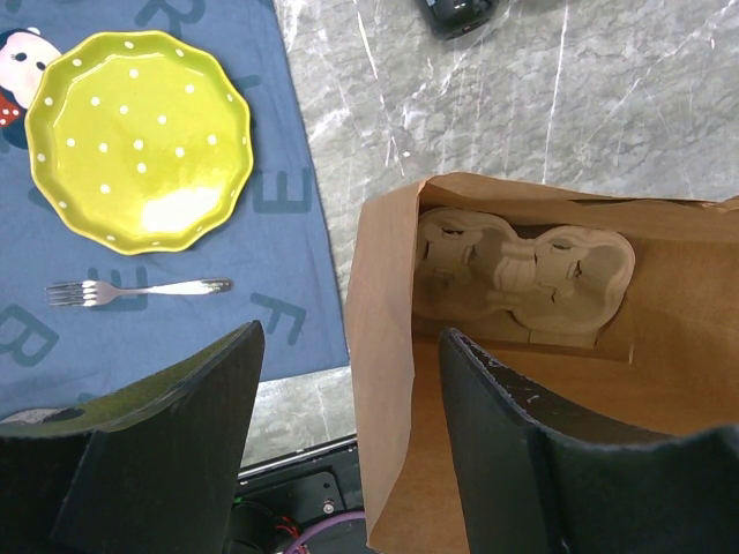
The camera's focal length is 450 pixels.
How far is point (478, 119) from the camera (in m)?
0.440
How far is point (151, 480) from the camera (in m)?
0.076
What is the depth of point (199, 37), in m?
0.411
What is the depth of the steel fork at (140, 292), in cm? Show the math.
Actual size ~ 17.0 cm
Endpoints: (46, 294), (227, 291)
Apparent size = sqrt((227 - 46)**2 + (294 - 291)**2) = 181 px
Depth = focal length * actual size / apparent size = 450 * 17.0 / 181 = 42.3 cm
